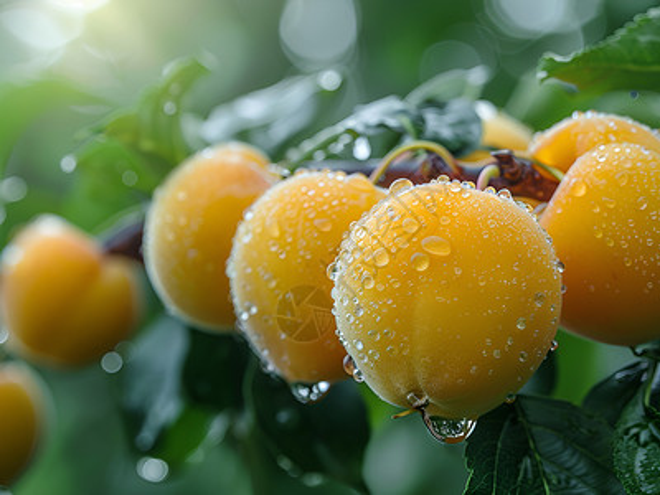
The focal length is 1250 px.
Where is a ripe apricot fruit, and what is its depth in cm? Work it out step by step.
Pixel: (446, 297)
Opposite edges: (441, 177), (454, 418)
Size in pixels = √((454 - 441)² + (418 - 177)²) = 241 px
Real size ≈ 4.6 cm
Distance from the camera = focal length · real size / size in pixels = 1250 · 4.6 / 241 = 23.9 cm
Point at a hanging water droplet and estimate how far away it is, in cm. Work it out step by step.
Pixel: (449, 428)
Opposite edges: (423, 421), (472, 431)
Size in pixels = √((472 - 423)² + (431 - 421)²) = 50 px
Real size ≈ 1.0 cm
Distance from the camera = focal length · real size / size in pixels = 1250 · 1.0 / 50 = 25.0 cm
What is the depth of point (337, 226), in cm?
26.4
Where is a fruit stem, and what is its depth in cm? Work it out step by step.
Pixel: (414, 149)
Opposite edges: (377, 165), (451, 154)
Size in pixels = √((451 - 377)² + (165 - 154)²) = 75 px
Real size ≈ 1.7 cm
Distance from the camera = focal length · real size / size in pixels = 1250 · 1.7 / 75 = 28.3 cm
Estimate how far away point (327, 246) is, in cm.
26.3
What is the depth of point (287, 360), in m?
0.274
